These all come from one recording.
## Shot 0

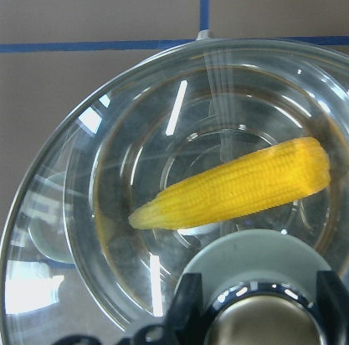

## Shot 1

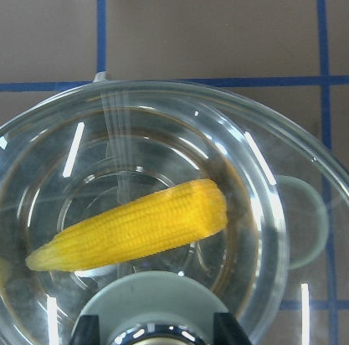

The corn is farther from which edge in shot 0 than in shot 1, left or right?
Left
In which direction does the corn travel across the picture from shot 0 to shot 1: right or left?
Left
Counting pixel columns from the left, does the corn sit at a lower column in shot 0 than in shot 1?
No
